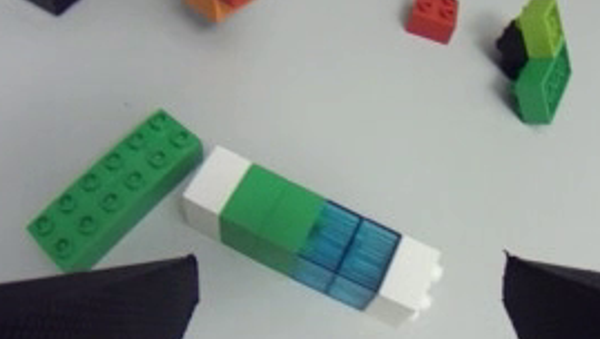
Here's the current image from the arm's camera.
**Question:** How far back is the surface at column 204, row 59 relative to the surface at column 264, row 275, as seen by the camera, in m? No need to be exact.
**Answer:** How much farther the surface at column 204, row 59 is than the surface at column 264, row 275 from the camera: 0.07 m.

**Question:** What is the distance between the camera and the surface at column 97, row 128, in m? No need to be exact.
**Answer:** Relative to the camera, the surface at column 97, row 128 sits at a depth of 0.27 m.

**Question:** I need to know which of the surface at column 63, row 186 and the surface at column 273, row 47 is farther from the camera.
**Answer:** Of the two, the surface at column 63, row 186 and the surface at column 273, row 47, the farther is the surface at column 273, row 47.

**Question:** depth of the surface at column 110, row 255
Answer in m. No need to be exact.
**Answer:** The camera depth at the surface at column 110, row 255 is 0.24 m.

